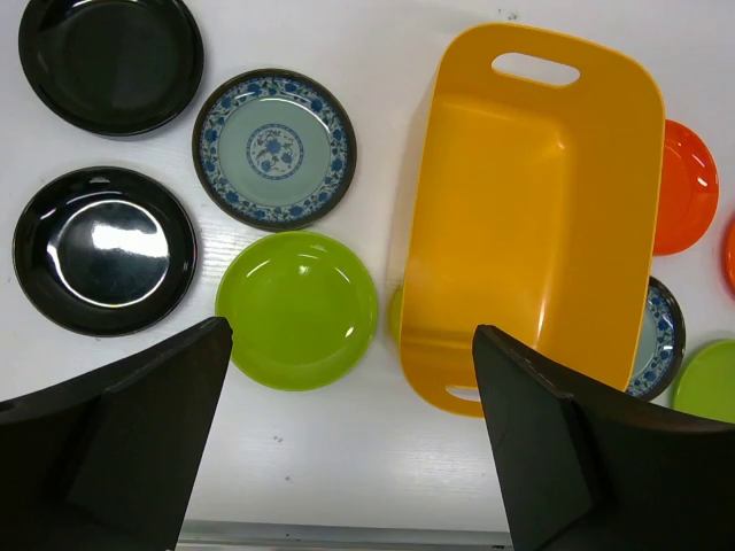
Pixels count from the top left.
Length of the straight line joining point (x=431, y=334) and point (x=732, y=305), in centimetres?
37.4 centimetres

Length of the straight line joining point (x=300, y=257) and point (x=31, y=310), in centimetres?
24.2 centimetres

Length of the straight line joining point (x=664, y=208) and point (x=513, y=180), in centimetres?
18.6 centimetres

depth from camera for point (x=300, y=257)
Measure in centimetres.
43.2 centimetres

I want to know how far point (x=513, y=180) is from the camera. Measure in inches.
18.7 inches

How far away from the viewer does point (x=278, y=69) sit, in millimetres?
419 millimetres

